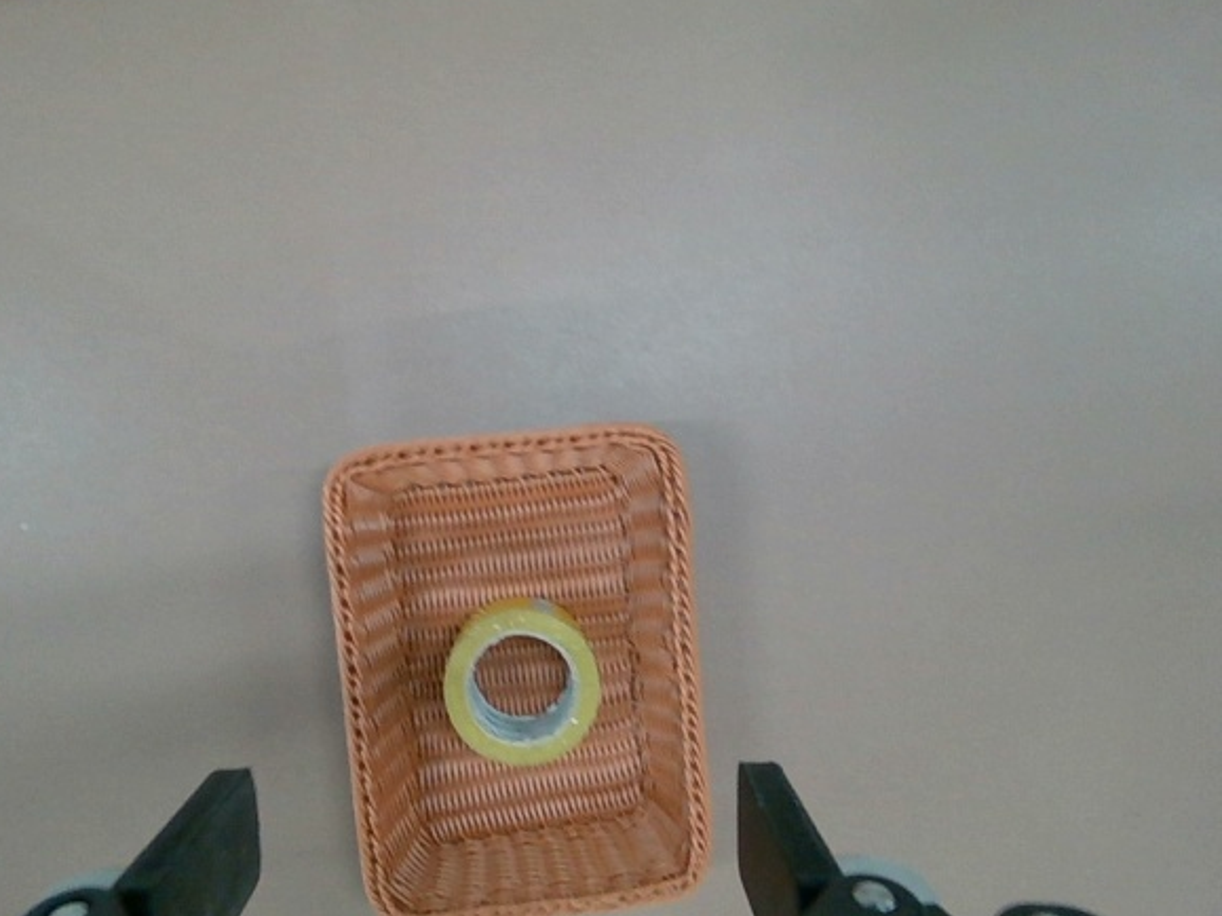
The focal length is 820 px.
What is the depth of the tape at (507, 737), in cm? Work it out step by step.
Real size ≈ 11.8 cm
Edges: (522, 598), (522, 765)
Apparent size = 765 - 598 = 167 px
Depth = focal length · real size / apparent size = 820 · 11.8 / 167 = 57.9 cm
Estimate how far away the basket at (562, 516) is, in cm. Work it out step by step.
Real size ≈ 33.2 cm
Edges: (499, 438), (546, 915)
Apparent size = √((546 - 499)² + (915 - 438)²) = 479 px
Depth = focal length · real size / apparent size = 820 · 33.2 / 479 = 56.8 cm
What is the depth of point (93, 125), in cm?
56.8
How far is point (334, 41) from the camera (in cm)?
57.1
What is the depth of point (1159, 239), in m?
0.61
